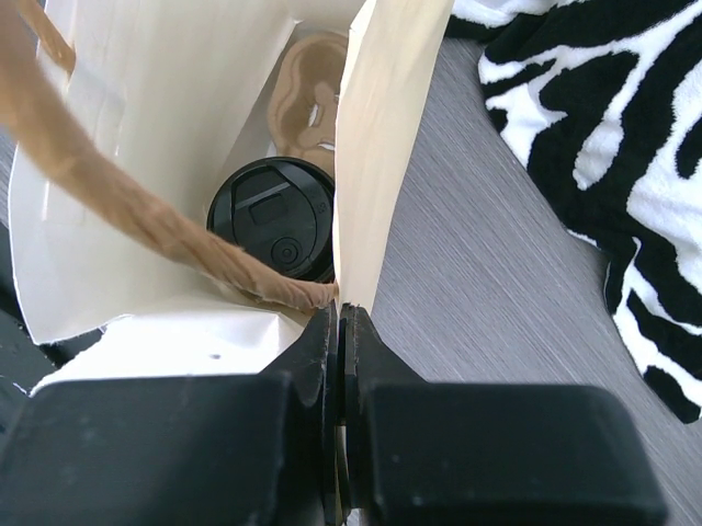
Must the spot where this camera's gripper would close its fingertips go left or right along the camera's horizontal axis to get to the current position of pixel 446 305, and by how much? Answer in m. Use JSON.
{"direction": "right", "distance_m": 0.088}

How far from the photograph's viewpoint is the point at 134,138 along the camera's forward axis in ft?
0.76

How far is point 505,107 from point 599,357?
0.26 meters

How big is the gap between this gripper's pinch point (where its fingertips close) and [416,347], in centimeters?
25.0

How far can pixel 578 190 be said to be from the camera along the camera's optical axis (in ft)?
1.29

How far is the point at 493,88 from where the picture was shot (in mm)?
370

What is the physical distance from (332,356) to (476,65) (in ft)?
1.25

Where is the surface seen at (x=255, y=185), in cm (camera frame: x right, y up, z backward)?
(-5.9, 4.6, -25.9)

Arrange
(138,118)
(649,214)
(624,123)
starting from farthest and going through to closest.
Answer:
(649,214), (624,123), (138,118)

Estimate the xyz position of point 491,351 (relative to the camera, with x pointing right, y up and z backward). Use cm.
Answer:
(12.9, -8.2, -39.6)

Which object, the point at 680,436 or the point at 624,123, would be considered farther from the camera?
the point at 680,436

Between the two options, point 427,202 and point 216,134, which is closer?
point 216,134

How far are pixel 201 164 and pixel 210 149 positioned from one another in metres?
0.01

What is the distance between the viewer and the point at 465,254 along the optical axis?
1.287ft

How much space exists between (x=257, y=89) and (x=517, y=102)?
222mm

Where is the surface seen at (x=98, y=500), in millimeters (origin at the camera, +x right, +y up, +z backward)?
(-17, -16, -29)

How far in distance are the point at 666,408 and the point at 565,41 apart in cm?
36.5

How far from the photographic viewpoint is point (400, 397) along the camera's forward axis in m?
0.03

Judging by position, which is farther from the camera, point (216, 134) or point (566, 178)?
point (566, 178)

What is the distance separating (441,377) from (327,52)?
0.29 m

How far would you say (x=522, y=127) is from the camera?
385 mm

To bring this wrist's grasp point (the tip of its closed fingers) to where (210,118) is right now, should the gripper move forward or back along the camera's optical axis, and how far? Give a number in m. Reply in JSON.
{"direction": "forward", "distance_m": 0.151}

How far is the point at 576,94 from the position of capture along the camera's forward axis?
32.6cm

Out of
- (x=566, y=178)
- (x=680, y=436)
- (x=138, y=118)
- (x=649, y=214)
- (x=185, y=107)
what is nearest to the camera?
(x=138, y=118)

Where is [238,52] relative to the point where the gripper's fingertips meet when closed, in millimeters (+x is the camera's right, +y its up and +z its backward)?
(-75, 162, -143)

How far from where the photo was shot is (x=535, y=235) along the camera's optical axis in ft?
1.32

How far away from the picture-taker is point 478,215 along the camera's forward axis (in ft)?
1.29
